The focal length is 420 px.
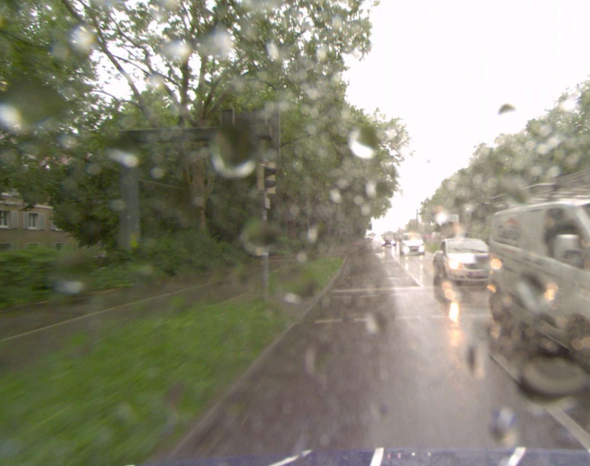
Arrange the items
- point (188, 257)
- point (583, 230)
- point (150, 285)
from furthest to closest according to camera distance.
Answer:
point (188, 257) → point (150, 285) → point (583, 230)

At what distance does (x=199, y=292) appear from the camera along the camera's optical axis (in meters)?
12.4

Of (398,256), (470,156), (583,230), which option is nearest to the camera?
(583,230)

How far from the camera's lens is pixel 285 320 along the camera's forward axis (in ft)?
25.2

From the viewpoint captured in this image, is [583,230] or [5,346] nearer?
[583,230]

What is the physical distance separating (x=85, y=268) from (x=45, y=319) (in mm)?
2131

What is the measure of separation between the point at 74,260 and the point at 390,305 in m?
7.41

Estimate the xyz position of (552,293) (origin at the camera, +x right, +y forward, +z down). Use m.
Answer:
(2.85, 4.13, 0.67)

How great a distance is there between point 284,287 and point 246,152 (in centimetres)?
459

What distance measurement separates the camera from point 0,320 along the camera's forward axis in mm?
8691

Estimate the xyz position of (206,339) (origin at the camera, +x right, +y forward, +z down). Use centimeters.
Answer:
(-104, 558, 134)

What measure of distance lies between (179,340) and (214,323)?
45.4 inches

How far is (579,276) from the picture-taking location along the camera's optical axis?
137 inches

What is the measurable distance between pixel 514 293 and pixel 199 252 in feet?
44.6

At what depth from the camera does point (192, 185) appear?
1898cm

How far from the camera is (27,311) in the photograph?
9.45 m

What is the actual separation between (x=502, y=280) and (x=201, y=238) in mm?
12824

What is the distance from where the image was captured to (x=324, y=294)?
12.1 metres

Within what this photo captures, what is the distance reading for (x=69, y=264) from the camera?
10.5 meters

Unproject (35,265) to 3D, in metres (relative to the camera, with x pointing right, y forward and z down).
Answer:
(-4.96, 9.54, 0.66)

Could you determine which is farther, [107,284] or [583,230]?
[107,284]

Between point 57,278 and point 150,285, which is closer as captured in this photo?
point 57,278

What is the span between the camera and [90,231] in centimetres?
3238
